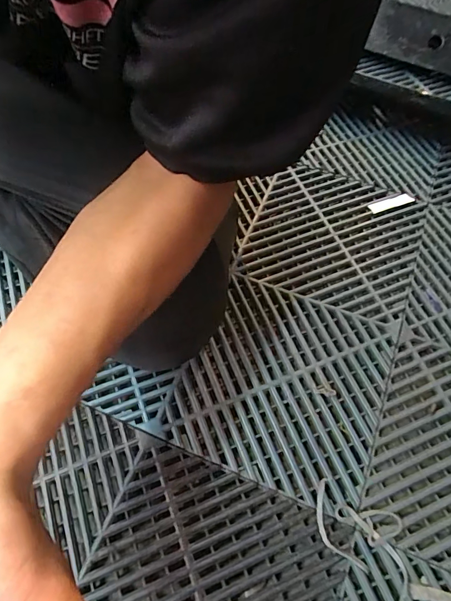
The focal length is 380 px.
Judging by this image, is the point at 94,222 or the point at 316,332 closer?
the point at 94,222

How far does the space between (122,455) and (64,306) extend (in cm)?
20.4

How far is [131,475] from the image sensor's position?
0.35 metres

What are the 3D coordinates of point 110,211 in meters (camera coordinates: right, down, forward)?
(-0.076, -0.058, 0.253)

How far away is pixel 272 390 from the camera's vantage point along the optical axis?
1.288 feet

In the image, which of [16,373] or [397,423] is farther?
[397,423]

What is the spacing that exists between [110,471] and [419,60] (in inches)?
28.83

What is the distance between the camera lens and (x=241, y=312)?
0.43m

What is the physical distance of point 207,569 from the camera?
1.055 ft

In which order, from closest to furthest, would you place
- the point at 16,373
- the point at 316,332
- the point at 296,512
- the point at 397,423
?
the point at 16,373 < the point at 296,512 < the point at 397,423 < the point at 316,332

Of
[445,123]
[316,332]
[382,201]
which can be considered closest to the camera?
[316,332]

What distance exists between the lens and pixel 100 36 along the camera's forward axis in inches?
8.39

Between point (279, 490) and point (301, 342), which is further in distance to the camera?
point (301, 342)

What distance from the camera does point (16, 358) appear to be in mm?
200

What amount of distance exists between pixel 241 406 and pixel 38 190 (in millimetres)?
282

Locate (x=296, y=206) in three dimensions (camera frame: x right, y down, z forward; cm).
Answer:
(9.4, -12.4, 50.9)

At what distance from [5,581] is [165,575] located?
0.20 meters

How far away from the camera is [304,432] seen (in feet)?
1.23

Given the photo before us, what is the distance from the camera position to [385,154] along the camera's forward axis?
55.0cm

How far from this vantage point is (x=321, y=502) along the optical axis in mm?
343

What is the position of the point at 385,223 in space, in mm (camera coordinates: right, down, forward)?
(206, -99, 495)

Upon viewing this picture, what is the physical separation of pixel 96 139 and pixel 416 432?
0.41 meters

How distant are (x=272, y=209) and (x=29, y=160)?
286 mm
